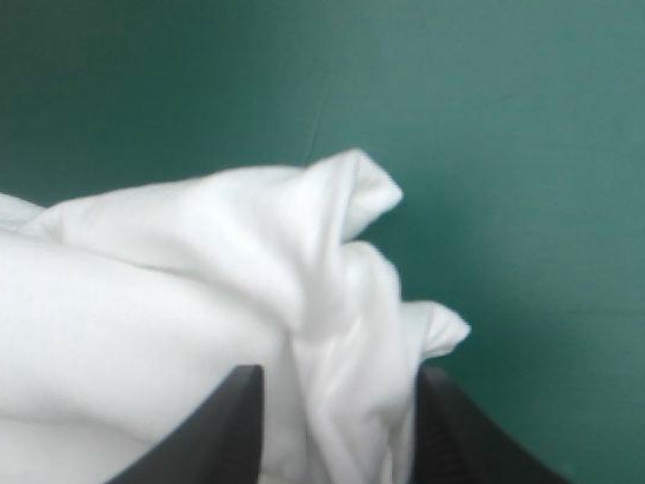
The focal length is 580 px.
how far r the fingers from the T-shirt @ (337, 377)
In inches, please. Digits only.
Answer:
0.3
